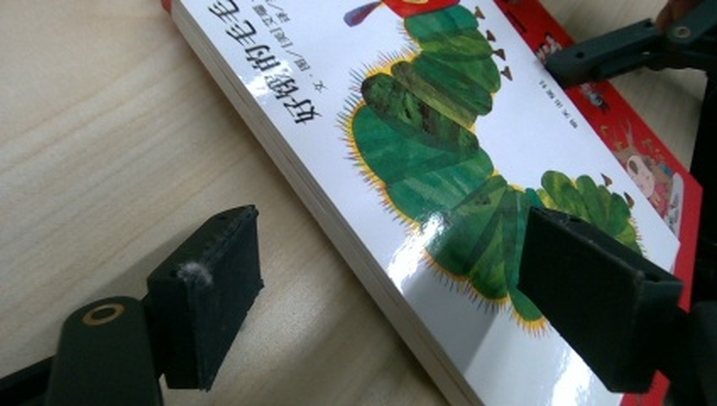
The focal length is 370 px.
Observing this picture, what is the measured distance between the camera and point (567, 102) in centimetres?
18.1

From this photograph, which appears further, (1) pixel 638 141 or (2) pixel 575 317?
(1) pixel 638 141

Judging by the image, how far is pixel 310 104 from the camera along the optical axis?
0.100m

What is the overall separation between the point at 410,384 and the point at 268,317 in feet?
0.163

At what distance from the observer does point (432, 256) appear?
10.0 cm

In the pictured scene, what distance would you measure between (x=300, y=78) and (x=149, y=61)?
4.9 centimetres

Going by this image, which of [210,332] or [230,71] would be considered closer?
[210,332]

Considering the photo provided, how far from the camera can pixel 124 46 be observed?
109 mm

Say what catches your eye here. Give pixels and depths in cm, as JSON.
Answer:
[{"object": "white caterpillar book", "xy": [440, 153], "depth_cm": 12.1}]

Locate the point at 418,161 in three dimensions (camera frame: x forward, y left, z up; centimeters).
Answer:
(11.3, -1.8, 1.3)

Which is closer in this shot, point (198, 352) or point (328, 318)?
point (198, 352)

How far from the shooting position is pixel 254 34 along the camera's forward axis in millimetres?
100

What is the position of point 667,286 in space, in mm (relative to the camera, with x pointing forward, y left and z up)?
(62, -53, -14)

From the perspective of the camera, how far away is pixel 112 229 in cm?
9.3

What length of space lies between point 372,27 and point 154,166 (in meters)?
0.086

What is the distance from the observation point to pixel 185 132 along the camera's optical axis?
10.9cm

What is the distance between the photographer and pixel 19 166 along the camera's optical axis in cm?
8.9

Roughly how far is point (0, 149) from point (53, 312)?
0.042 meters
